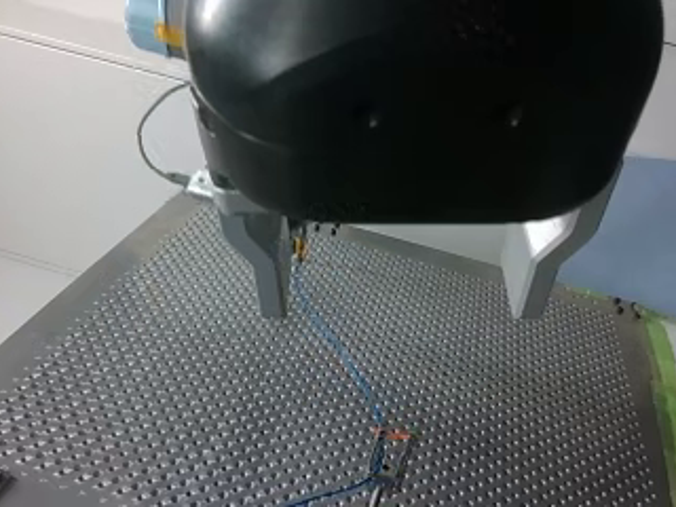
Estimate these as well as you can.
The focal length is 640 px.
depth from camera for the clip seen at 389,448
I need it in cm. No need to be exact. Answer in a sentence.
I'd say 69 cm.
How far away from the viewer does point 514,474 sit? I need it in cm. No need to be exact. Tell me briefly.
Approximately 71 cm.
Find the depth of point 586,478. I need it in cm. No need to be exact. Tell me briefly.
Roughly 72 cm from the viewpoint.
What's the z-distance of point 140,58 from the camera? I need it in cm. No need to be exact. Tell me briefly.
Close to 161 cm.
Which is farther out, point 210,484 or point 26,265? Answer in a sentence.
Point 26,265, it's more distant.
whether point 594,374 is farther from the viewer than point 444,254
No
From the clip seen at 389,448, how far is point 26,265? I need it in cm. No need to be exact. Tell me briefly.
About 169 cm apart.
